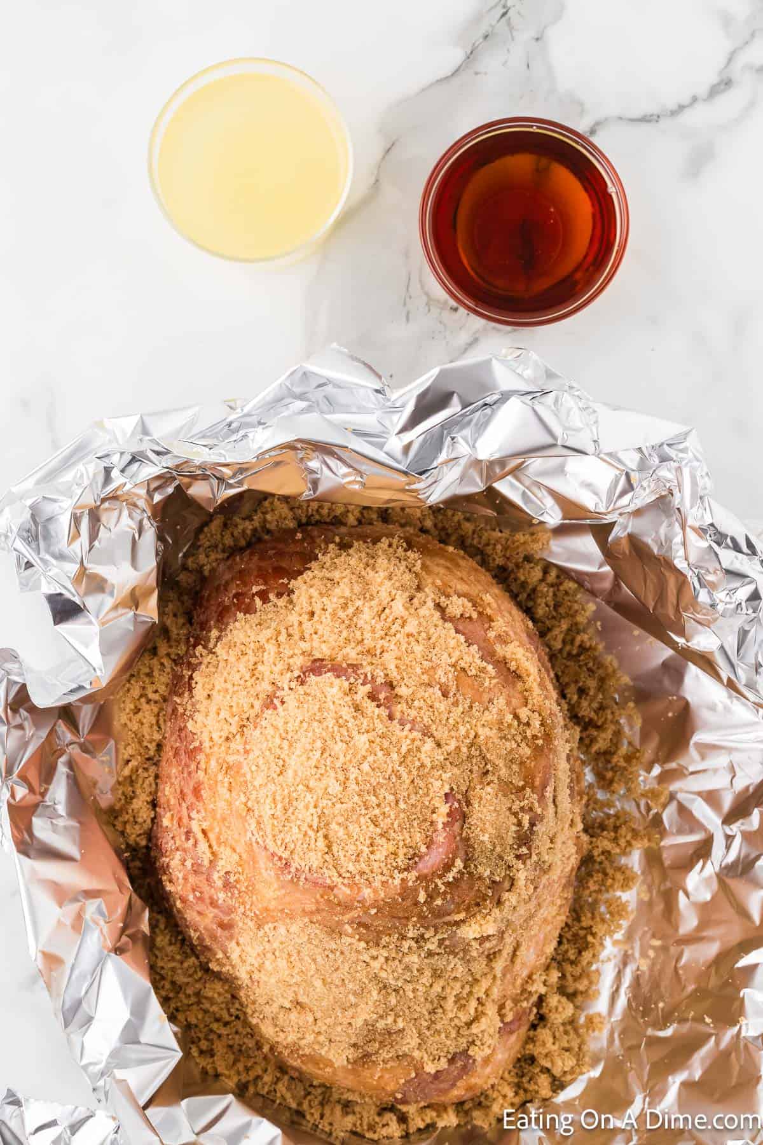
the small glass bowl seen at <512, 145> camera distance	62.2 centimetres
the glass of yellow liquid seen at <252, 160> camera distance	63.1 centimetres
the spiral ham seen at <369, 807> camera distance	52.5 centimetres
